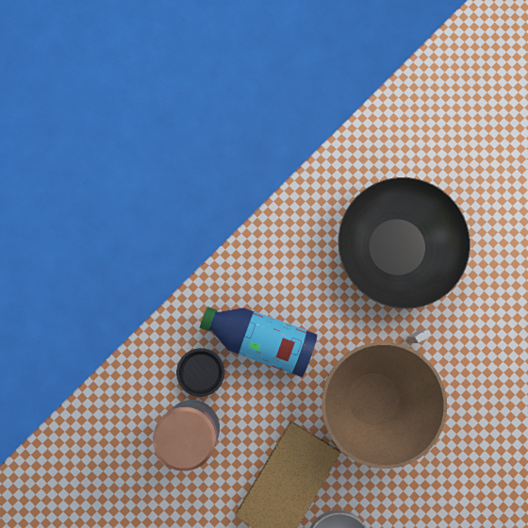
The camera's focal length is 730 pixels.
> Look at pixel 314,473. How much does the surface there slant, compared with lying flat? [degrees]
about 0°
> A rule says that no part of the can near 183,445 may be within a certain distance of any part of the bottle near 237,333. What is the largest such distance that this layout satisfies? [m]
about 0.076 metres
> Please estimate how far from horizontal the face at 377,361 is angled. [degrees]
about 55°
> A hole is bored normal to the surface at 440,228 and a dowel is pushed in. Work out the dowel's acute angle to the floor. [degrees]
about 52°
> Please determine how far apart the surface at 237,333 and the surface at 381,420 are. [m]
about 0.229 metres
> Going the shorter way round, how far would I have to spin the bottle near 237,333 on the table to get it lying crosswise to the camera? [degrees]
about 20°
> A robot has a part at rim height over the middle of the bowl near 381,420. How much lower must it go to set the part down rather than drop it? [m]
about 0.080 metres
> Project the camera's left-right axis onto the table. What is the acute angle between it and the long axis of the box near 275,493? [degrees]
about 59°
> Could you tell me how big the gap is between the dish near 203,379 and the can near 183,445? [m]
about 0.005 metres
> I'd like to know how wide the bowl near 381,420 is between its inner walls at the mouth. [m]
about 0.145 metres
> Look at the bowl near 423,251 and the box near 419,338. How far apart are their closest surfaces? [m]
about 0.029 metres
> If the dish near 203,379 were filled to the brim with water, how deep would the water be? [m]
about 0.010 metres
